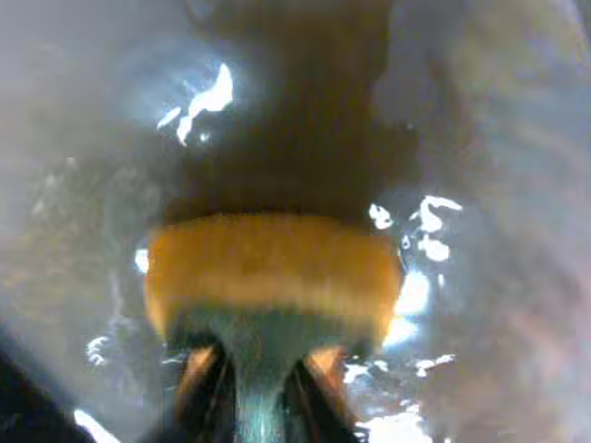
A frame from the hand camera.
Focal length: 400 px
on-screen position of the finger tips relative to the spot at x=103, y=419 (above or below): above
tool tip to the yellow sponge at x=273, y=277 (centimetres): 2.5
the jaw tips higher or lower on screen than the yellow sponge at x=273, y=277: lower
